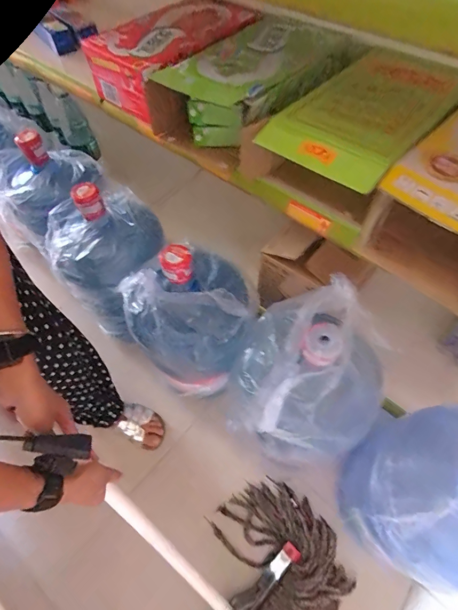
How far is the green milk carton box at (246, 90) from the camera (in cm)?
70.7
